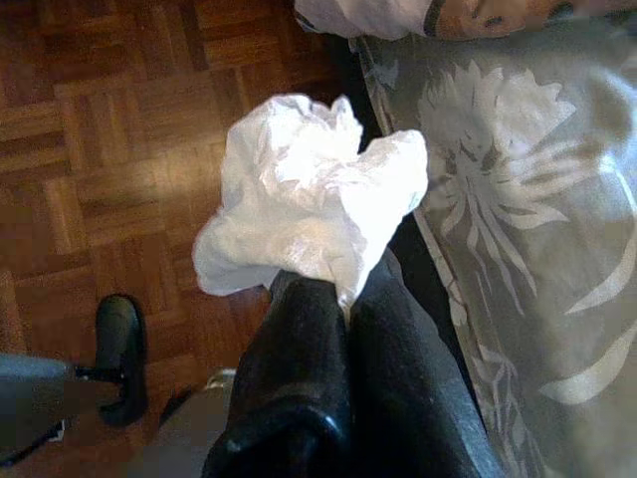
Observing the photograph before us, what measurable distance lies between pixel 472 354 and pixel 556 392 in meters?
0.111

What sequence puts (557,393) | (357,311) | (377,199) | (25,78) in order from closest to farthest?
(357,311)
(377,199)
(557,393)
(25,78)

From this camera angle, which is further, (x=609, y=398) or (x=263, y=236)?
(x=609, y=398)

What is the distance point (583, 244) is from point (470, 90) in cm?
13.5

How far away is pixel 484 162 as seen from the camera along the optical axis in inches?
12.20

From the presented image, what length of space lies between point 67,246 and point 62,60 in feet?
0.992

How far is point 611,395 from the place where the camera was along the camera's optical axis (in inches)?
11.06

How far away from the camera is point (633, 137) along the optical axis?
0.822ft

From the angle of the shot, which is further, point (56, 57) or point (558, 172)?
point (56, 57)

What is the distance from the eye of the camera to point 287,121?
0.118 m

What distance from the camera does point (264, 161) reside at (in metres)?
0.110

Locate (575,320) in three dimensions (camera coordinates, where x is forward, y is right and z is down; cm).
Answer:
(28.3, 18.3, 5.9)

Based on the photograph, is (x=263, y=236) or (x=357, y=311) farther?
(x=263, y=236)

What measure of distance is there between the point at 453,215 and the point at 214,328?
1.476ft

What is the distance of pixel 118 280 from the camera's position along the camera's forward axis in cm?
65.7

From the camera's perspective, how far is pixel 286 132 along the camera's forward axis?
114 mm

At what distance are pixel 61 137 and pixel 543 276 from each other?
2.317 ft

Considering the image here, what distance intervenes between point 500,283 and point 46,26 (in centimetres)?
76.5

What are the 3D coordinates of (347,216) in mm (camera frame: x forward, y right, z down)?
(81, 6, -4)

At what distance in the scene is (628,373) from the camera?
273 mm

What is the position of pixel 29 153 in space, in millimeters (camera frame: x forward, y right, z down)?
(644, -464, -133)

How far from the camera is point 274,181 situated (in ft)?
0.330

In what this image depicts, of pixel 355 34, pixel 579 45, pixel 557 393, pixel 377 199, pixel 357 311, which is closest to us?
pixel 357 311
